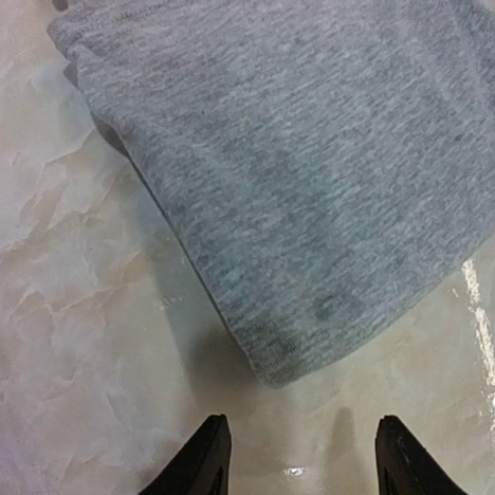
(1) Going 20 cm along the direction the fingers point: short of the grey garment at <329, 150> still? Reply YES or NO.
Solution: NO.
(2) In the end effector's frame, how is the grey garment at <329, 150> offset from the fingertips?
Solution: Right by 1.0 cm / up by 6.4 cm / forward by 7.4 cm.
